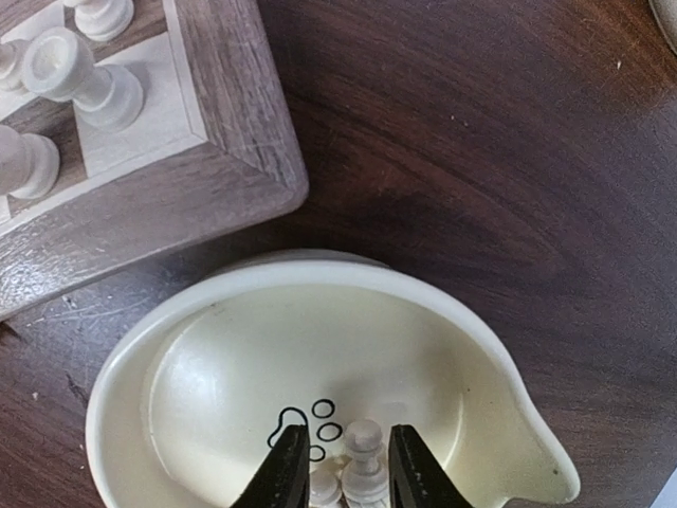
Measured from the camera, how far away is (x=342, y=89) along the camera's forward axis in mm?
105

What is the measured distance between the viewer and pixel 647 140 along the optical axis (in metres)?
0.129

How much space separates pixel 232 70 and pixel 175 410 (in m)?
0.097

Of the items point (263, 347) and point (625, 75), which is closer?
point (263, 347)

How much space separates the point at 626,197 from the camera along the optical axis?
0.129m

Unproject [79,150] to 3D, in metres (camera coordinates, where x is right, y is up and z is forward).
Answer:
(-0.068, 0.026, 0.073)

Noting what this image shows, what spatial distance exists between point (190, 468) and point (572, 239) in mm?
165

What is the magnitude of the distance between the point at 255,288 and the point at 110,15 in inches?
3.04

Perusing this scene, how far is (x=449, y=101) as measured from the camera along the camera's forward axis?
11.1 cm

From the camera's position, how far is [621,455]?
15.3cm

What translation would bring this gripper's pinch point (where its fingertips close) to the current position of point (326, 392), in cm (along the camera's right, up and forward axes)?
(-0.7, 1.1, 1.2)

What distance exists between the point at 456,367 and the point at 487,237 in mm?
46

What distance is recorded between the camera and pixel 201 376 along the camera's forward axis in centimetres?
9.5

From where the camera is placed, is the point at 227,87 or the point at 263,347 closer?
the point at 227,87

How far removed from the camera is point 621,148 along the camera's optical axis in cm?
12.6

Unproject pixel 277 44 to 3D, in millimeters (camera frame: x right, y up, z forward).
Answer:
(-21, 66, 100)

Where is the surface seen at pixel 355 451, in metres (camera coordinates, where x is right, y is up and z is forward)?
(0.004, -0.063, 0.102)

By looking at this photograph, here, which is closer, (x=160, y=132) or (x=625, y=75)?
(x=160, y=132)

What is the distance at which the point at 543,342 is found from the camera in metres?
0.128

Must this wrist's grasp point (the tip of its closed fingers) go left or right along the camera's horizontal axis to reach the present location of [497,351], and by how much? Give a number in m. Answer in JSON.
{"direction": "right", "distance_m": 0.036}

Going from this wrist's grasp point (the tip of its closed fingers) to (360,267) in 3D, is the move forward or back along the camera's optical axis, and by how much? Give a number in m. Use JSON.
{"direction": "back", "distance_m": 0.018}

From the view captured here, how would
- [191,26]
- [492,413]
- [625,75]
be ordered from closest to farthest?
[191,26] → [492,413] → [625,75]

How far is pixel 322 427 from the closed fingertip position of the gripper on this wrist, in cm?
1.6

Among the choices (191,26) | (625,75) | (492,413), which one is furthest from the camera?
(625,75)

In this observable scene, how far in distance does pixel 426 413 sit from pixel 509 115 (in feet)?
0.356

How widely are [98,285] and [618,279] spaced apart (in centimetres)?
21.1

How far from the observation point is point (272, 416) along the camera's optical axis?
0.102 meters
